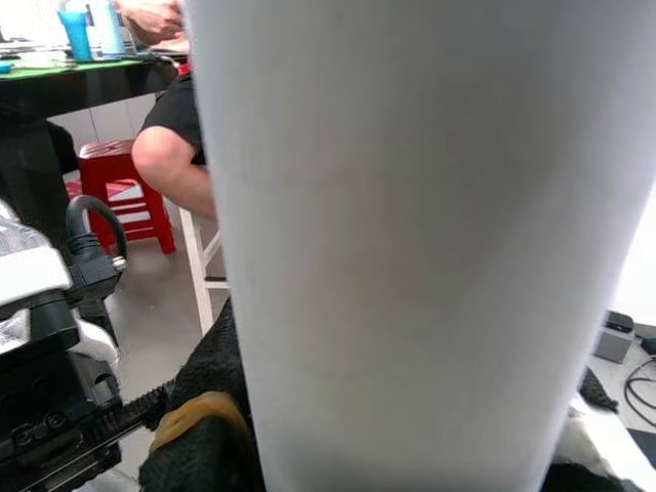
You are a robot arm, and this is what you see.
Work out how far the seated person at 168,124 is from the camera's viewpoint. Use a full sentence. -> The scene depth at the seated person at 168,124 is 0.865 m.
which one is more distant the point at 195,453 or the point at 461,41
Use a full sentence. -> As for the point at 195,453 and the point at 461,41, the farther away is the point at 195,453.
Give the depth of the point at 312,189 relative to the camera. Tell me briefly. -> The point at 312,189 sits 0.048 m from the camera.
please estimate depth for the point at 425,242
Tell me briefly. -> The point at 425,242 is at a depth of 0.047 m.
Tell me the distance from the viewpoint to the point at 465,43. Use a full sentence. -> In camera coordinates, the point at 465,43 has a depth of 0.041 m.
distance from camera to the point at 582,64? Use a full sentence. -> Measured from the camera, the point at 582,64 is 0.042 m away.
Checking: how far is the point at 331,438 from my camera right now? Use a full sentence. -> The z-distance from the camera to the point at 331,438 is 0.062 m.
